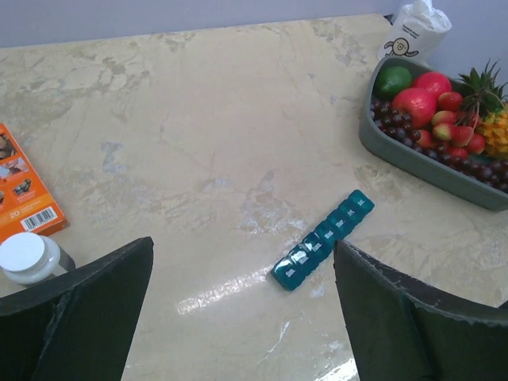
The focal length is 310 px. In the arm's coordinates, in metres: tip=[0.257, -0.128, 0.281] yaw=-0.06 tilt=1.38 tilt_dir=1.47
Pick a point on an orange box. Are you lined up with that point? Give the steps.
Orange box: at (28, 209)
Spot straight below the gripper: (210, 324)
Offset right in the image ≈ -0.229 m
Offset up in the image ≈ 0.119 m
Image right, in the arm's axes = (cos(yaw), sin(yaw)) = (cos(-0.06), sin(-0.06)) = (0.998, -0.060)
Image up, in the arm's axes = (-sin(yaw), cos(yaw)) = (0.060, 0.998)
Move = offset right · image right + offset up · image up = -0.229 · (0.998, -0.060) + 0.119 · (0.060, 0.998) = (-0.221, 0.133) m
Goal = tip + move = (0.257, -0.128) + (-0.221, 0.133) = (0.036, 0.005) m
Length of the move = √((-0.221)² + 0.133²) = 0.258 m
Lined up (within 0.02 m)? 0.258 ≥ 0.02, so no
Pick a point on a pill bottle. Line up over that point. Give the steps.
Pill bottle: at (32, 258)
Spot straight below the gripper: (210, 324)
Offset right in the image ≈ -0.175 m
Offset up in the image ≈ 0.042 m
Image right, in the arm's axes = (cos(yaw), sin(yaw)) = (cos(-0.06), sin(-0.06)) = (0.998, -0.060)
Image up, in the arm's axes = (-sin(yaw), cos(yaw)) = (0.060, 0.998)
Move = offset right · image right + offset up · image up = -0.175 · (0.998, -0.060) + 0.042 · (0.060, 0.998) = (-0.172, 0.052) m
Goal = tip + move = (0.257, -0.128) + (-0.172, 0.052) = (0.085, -0.076) m
Length of the move = √((-0.172)² + 0.052²) = 0.180 m
Lined up already (within 0.02 m)? 0.180 ≥ 0.02, so no
